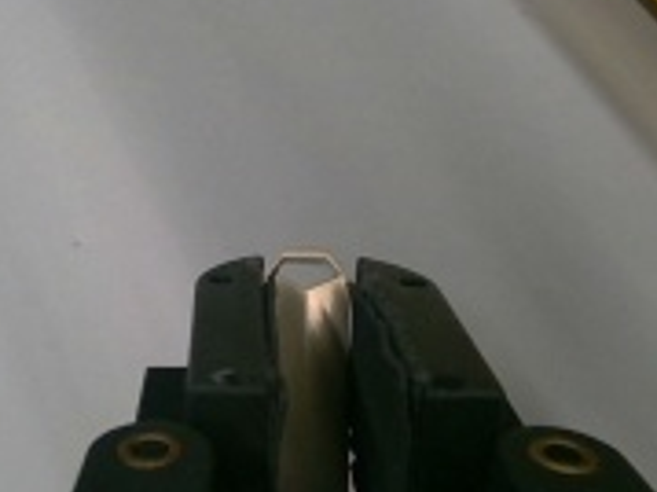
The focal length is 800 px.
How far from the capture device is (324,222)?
185mm

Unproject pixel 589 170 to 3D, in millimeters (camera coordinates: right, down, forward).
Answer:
(59, -17, 193)

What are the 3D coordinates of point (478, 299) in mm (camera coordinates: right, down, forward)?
(32, 12, 178)

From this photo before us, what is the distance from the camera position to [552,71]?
0.670 feet

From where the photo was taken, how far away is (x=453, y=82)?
0.662 ft

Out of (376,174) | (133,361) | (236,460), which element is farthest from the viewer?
(376,174)

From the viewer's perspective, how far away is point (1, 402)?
164 mm

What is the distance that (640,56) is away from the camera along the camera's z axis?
8.13 inches

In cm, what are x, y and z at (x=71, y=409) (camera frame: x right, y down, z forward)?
(-5.5, 3.5, 16.4)

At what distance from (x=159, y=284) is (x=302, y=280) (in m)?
0.090

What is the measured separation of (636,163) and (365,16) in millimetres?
75

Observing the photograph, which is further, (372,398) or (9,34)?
(9,34)

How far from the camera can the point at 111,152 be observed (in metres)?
0.191

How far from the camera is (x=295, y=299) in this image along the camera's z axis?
0.301ft

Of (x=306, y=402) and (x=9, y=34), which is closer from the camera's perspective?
(x=306, y=402)

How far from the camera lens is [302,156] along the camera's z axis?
0.192 m

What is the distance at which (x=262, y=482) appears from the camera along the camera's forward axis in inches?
2.86

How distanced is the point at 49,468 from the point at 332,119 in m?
0.103

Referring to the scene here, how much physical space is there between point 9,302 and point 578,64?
0.485 ft

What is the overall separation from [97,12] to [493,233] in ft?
0.385

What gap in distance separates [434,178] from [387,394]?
11.6cm

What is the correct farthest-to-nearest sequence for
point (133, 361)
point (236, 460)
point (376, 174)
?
point (376, 174), point (133, 361), point (236, 460)
